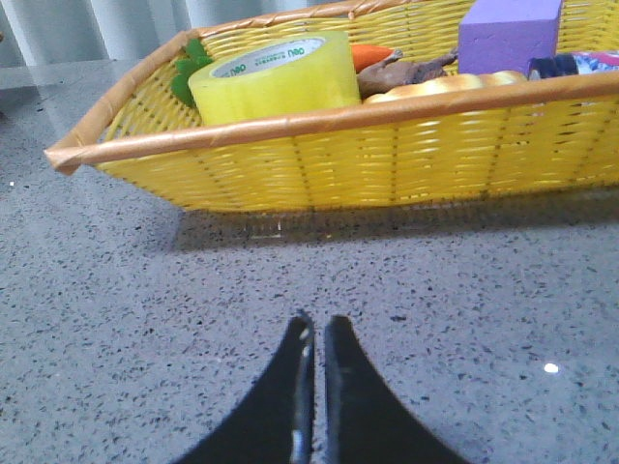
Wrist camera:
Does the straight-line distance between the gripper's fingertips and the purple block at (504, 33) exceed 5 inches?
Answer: yes
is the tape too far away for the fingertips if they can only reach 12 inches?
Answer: no
